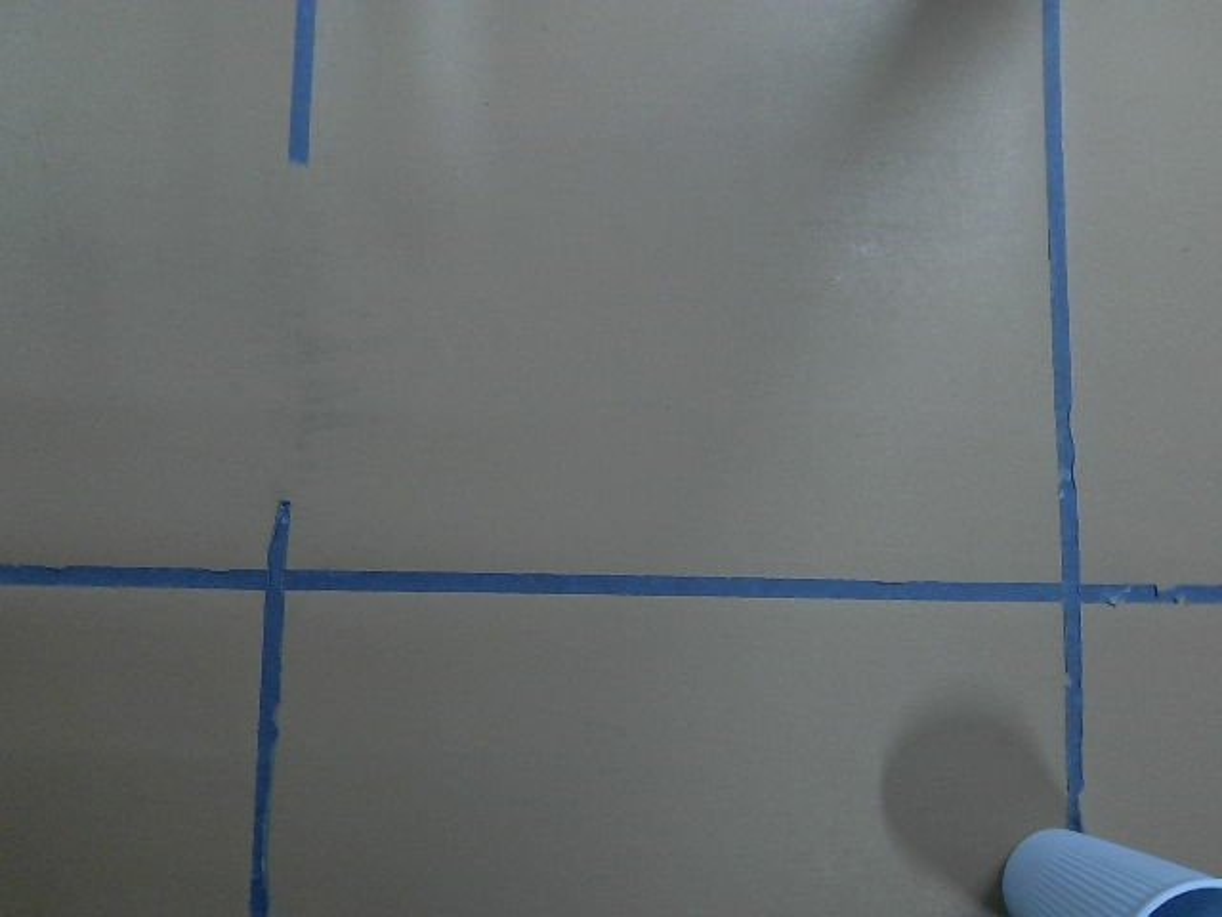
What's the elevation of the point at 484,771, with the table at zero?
roughly 0 mm
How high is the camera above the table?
roughly 441 mm
